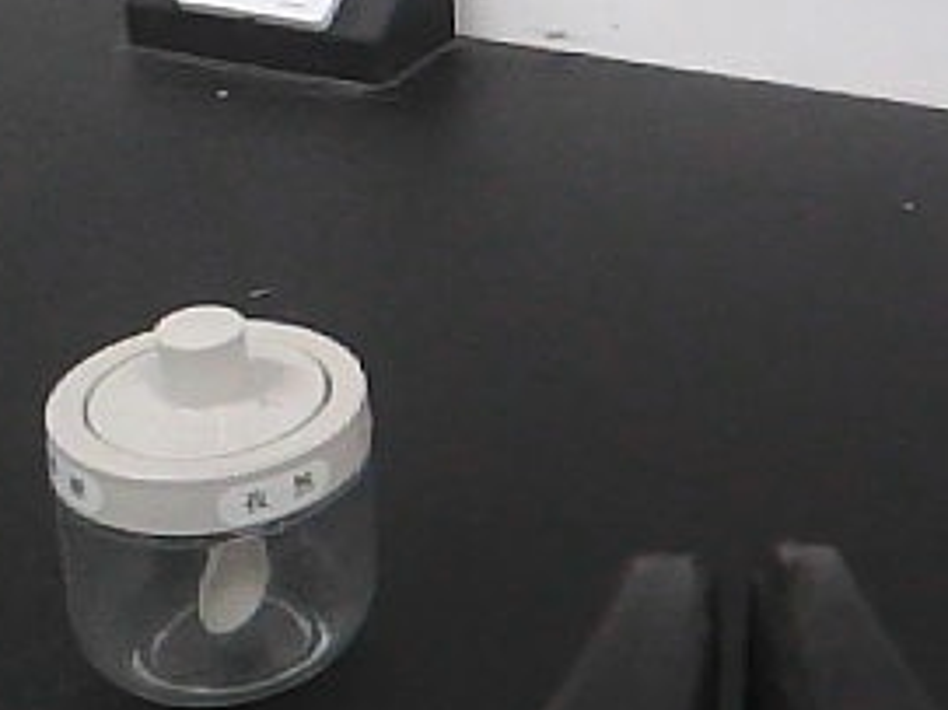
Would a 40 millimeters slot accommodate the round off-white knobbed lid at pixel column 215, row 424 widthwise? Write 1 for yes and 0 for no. 0
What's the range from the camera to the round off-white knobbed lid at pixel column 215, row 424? About 428 millimeters
